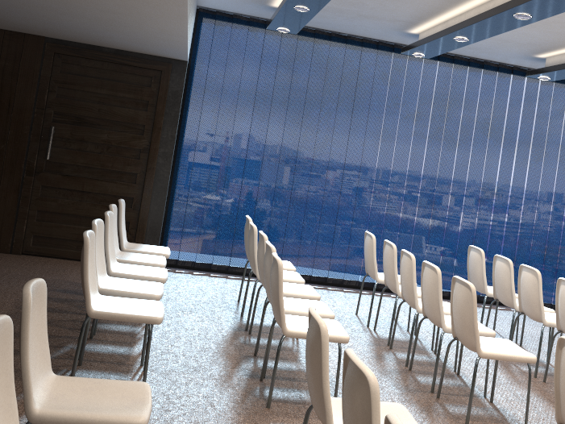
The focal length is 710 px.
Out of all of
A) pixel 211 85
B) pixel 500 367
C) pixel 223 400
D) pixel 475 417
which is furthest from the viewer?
pixel 211 85

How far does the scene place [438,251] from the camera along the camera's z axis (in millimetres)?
9080

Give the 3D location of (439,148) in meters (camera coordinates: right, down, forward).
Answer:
(2.02, -0.81, 8.96)

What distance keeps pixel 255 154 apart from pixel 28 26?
2.91 meters

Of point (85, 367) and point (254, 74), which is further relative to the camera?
point (254, 74)

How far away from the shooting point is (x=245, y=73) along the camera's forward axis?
335 inches

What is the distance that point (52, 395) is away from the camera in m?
2.98

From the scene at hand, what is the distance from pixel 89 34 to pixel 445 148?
453 centimetres

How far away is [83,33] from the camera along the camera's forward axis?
282 inches

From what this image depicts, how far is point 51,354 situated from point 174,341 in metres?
0.99

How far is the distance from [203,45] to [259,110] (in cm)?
103

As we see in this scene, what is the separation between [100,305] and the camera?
4536 millimetres

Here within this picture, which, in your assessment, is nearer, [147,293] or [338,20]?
[147,293]

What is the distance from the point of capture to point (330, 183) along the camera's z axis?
8784 mm

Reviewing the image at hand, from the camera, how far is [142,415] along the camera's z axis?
9.31 feet

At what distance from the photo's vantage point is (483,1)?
601cm

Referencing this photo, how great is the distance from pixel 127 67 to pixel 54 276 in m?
2.49

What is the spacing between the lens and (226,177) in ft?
28.2

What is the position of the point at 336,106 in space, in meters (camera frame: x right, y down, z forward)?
(0.67, -1.31, 8.73)

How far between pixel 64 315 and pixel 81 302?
0.50 m

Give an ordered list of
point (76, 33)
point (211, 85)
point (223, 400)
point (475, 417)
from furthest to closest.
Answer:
point (211, 85) → point (76, 33) → point (475, 417) → point (223, 400)

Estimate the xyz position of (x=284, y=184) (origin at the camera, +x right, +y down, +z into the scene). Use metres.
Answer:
(0.02, -0.34, 8.72)

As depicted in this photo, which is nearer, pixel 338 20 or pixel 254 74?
pixel 338 20
